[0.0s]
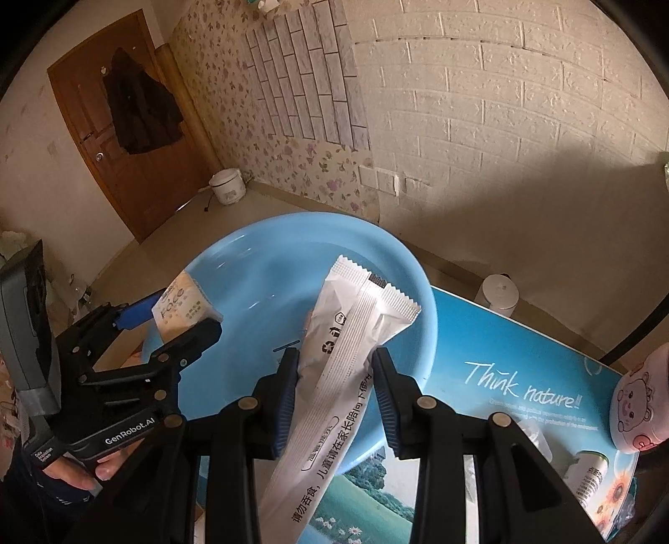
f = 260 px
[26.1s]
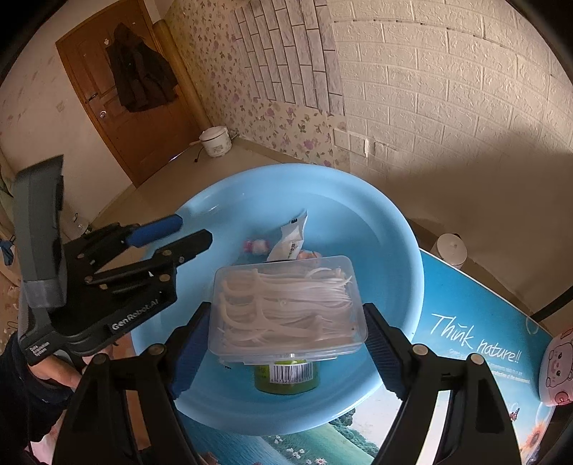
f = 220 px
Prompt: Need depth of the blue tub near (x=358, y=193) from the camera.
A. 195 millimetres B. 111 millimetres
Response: A.

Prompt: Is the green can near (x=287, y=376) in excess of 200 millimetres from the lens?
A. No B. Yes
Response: A.

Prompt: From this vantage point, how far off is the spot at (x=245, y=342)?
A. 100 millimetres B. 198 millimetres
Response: A.

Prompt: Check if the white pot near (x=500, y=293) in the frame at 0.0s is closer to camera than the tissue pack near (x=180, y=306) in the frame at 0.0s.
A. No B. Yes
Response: A.

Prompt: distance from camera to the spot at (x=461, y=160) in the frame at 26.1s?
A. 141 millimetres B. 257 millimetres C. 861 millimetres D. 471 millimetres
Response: D.

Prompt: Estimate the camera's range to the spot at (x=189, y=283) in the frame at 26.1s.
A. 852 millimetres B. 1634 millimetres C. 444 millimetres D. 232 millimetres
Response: D.

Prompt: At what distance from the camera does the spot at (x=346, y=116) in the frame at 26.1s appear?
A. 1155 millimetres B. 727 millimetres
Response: B.

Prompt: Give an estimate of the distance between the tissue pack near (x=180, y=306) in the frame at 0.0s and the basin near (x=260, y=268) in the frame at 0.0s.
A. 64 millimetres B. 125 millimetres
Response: B.

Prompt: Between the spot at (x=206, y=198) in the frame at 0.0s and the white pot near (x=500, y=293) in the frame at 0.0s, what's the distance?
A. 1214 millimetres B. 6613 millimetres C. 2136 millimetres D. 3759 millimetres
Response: C.

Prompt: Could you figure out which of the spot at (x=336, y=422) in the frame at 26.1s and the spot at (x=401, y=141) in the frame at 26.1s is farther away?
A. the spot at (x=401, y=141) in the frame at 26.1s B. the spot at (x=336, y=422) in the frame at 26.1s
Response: A.

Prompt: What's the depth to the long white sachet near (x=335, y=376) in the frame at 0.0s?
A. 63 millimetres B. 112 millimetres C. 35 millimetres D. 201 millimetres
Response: B.

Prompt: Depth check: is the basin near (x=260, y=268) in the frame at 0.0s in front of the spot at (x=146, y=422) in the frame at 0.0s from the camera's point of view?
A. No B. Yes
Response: A.

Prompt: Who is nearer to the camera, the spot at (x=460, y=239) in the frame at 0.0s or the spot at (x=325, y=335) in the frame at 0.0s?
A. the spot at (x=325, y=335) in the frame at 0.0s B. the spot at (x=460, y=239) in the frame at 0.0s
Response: A.

